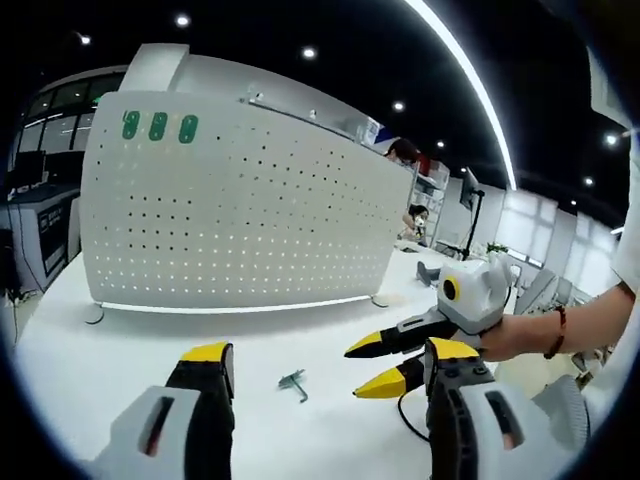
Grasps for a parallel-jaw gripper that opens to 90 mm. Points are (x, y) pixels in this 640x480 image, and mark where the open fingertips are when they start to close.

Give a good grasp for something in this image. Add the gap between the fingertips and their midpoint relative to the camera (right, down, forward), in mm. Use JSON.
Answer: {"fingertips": [[272, 378], [308, 387]], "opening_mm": 52, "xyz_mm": [-48, 192, 245]}

